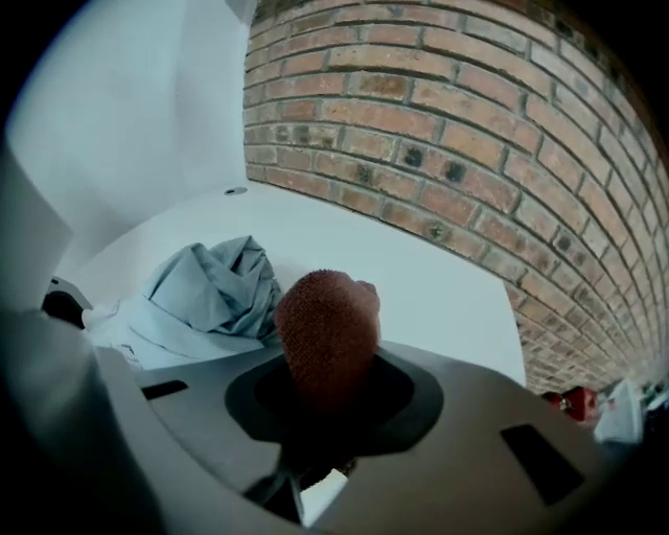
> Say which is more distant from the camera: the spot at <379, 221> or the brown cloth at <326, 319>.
The spot at <379, 221> is the more distant one.
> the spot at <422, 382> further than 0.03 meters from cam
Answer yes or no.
yes
